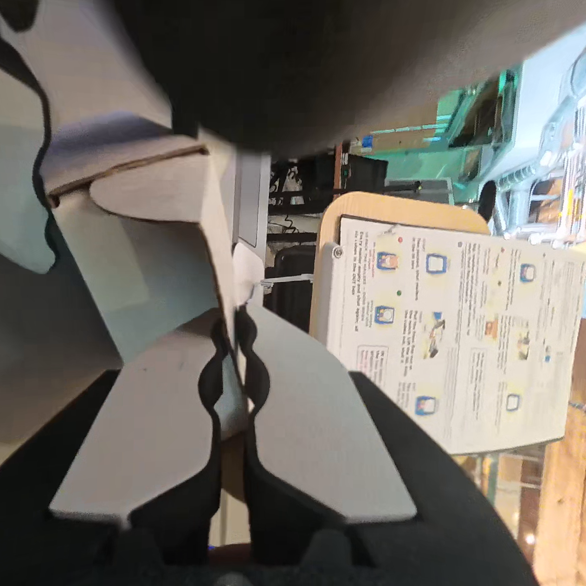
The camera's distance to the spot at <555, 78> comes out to 5017 millimeters.
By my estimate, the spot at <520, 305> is 558 millimeters from the camera.
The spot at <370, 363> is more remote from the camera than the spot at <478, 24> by 415 millimeters.
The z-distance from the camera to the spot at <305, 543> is 65 millimeters.
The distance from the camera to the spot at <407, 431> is 80 millimeters.
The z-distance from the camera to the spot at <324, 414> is 82 millimeters.
